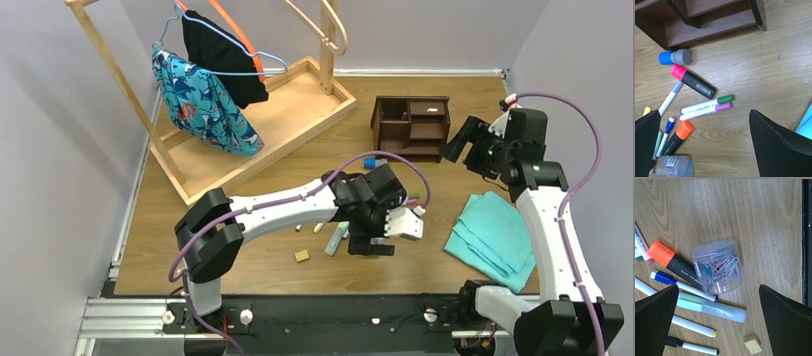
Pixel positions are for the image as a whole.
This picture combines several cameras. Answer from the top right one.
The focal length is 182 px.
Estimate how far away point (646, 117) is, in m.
0.12
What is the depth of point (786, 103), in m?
0.30
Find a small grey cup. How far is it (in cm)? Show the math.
Position in the image: (682, 55)
Endpoints: (670, 57), (690, 57)
Span in the image = 690 - 670 = 20 px
Real span ≈ 4.1 cm
Distance = focal length × real span / span in the image = 182 × 4.1 / 20 = 37.3 cm
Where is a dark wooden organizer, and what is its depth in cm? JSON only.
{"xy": [696, 6], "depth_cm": 26.7}
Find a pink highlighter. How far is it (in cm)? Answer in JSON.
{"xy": [694, 83], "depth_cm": 36.1}
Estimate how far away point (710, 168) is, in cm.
37.7
